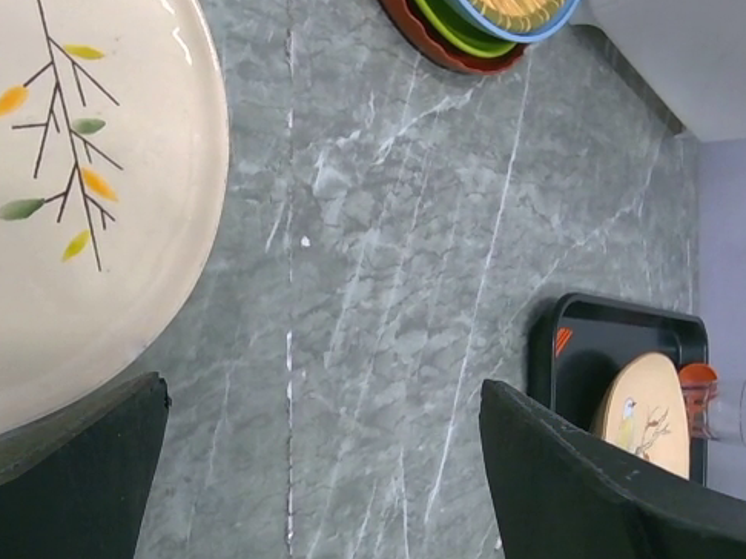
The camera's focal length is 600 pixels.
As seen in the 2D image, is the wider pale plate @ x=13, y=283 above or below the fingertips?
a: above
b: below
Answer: a
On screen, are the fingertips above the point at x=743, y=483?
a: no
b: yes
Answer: b
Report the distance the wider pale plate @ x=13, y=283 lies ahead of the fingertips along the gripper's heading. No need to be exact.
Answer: 2 inches
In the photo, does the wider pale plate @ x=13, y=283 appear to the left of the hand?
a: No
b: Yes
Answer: b
